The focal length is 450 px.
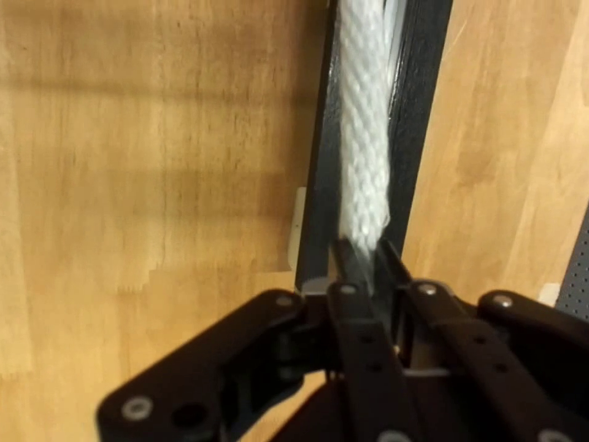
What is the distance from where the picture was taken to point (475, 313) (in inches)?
4.90

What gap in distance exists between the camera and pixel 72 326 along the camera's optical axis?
1.002 feet

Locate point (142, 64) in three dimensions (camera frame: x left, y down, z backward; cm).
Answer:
(9.1, -9.3, -26.6)

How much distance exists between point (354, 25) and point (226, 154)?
0.166 meters

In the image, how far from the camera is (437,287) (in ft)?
0.426

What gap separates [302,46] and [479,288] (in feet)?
0.860

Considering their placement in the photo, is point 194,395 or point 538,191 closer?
point 194,395

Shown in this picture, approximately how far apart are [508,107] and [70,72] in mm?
308

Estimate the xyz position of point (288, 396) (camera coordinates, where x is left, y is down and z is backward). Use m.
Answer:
(0.002, 0.047, -0.121)

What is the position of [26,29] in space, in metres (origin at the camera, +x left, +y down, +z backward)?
(0.146, -0.105, -0.242)

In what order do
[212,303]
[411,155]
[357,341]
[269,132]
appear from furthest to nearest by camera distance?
[212,303] → [269,132] → [411,155] → [357,341]

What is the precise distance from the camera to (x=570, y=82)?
0.362m

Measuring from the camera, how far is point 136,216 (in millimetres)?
294

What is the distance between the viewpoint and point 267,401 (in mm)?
116

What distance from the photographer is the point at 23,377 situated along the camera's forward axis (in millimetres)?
307

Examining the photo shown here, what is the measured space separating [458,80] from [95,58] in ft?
0.805

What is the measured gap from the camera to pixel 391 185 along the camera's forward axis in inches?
10.90

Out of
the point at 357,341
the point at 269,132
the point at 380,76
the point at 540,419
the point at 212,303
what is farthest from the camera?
the point at 212,303

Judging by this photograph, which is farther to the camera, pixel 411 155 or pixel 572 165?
pixel 572 165

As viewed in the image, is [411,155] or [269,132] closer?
[411,155]

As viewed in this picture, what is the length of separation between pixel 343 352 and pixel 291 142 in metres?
0.231

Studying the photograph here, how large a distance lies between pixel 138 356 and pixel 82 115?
0.175m

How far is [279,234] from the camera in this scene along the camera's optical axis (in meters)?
0.330
